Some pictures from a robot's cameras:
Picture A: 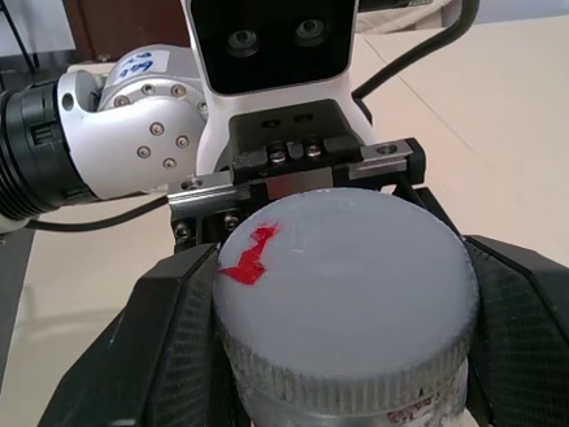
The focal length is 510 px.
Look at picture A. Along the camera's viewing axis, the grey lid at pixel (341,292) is 88 mm out.
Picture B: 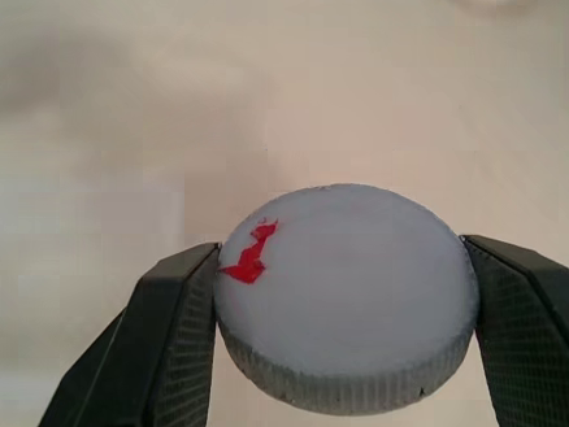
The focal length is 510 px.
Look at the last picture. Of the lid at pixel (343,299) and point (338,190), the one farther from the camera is point (338,190).
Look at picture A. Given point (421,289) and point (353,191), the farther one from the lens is point (353,191).
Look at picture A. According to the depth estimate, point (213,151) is 176 mm from the camera.
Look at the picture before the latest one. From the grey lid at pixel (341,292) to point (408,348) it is 15 mm.
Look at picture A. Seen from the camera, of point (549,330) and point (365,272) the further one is point (365,272).
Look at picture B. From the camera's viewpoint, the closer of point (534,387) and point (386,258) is point (534,387).
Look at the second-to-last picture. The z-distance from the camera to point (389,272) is 91 mm.
